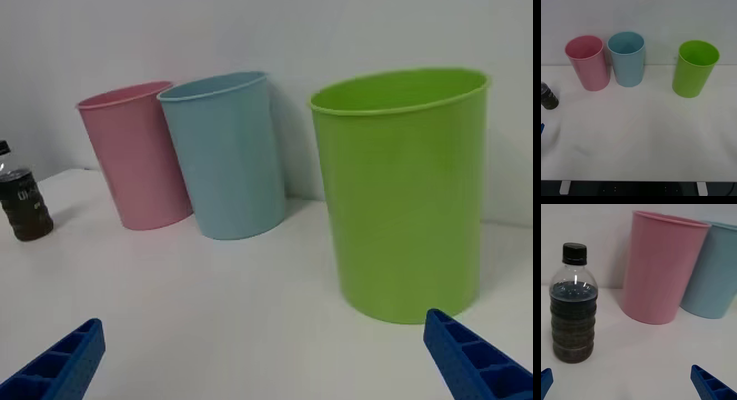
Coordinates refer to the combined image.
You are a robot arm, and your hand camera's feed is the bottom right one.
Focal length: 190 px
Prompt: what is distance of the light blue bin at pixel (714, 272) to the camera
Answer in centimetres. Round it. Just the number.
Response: 43

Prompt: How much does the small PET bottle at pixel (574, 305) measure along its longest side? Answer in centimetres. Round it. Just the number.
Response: 18

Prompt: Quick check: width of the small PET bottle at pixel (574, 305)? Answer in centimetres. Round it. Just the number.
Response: 6

